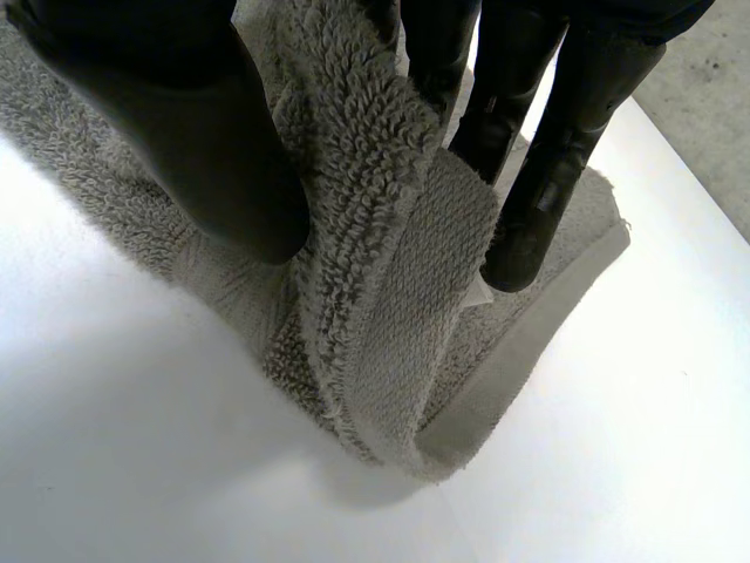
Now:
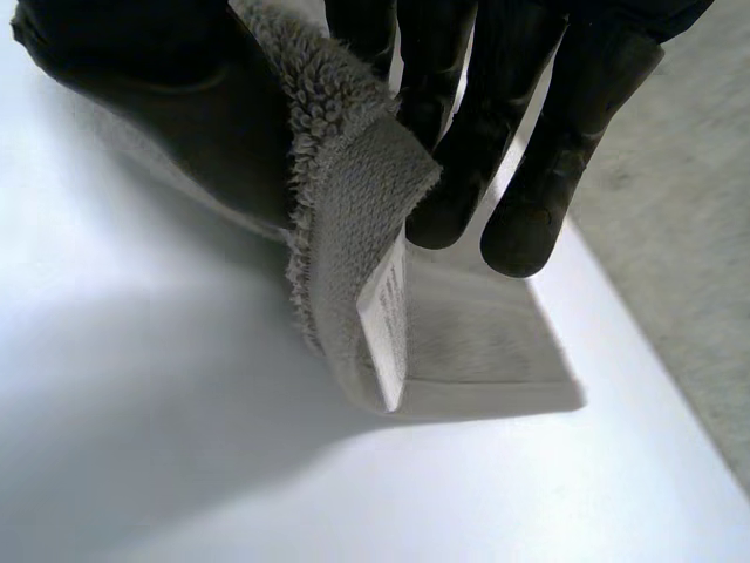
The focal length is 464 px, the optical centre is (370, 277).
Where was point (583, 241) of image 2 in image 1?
[669, 144]
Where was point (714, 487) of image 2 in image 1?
out of view
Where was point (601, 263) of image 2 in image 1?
[692, 165]
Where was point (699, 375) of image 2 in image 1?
out of view
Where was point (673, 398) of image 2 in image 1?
out of view
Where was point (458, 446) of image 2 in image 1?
[581, 333]
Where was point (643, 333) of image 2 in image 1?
[744, 235]
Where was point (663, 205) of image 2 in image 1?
out of view
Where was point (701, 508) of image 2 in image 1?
out of view
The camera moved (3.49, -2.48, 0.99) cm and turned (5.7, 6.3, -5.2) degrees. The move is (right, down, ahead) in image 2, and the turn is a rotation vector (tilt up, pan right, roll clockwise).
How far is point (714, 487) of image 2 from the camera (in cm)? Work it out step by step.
Match in image 1: out of view, so can't triangulate
Estimated depth ≈ 45.0 cm
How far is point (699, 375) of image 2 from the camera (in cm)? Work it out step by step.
Match in image 1: out of view, so can't triangulate
Estimated depth ≈ 51.8 cm
